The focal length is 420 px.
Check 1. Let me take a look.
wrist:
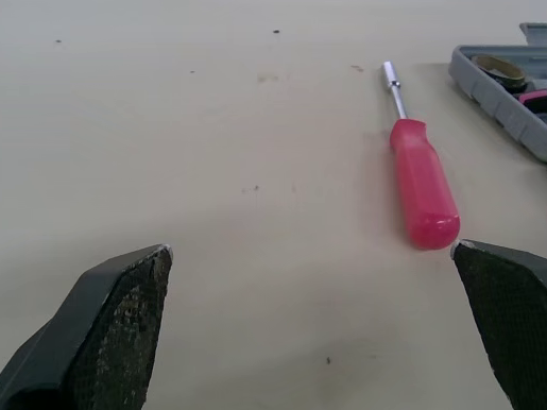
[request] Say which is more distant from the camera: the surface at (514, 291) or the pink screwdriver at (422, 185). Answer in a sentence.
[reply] That's the pink screwdriver at (422, 185).
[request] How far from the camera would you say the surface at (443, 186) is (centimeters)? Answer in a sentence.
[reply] Its depth is about 19.9cm.
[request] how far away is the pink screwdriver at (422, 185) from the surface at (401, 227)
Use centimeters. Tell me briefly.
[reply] ~2.4cm
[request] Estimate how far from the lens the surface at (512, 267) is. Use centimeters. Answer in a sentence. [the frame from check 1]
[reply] It's roughly 7.8cm from the lens.
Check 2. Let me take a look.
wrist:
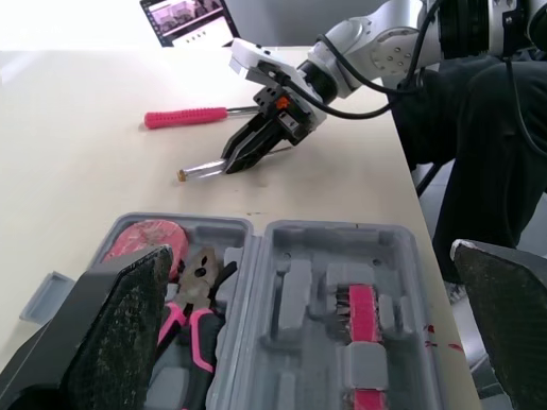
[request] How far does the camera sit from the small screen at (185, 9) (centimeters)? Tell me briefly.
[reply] Depth: 93.4cm.
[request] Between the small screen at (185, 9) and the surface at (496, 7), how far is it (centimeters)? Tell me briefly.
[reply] roughly 76.3cm
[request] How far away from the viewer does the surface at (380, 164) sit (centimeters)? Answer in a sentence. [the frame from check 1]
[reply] I'd say 22.5cm.
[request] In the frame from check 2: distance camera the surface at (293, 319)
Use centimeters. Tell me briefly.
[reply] Maybe 26.7cm.
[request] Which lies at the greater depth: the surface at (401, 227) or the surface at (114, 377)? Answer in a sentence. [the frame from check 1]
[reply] The farther one is the surface at (401, 227).
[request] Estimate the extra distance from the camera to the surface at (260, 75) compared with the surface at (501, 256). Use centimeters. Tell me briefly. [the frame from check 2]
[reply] by 29.9cm
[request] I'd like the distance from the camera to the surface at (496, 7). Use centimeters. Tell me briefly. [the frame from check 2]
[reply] About 32.6cm.
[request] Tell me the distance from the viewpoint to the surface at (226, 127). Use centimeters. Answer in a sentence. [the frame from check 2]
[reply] It's 49.8cm away.
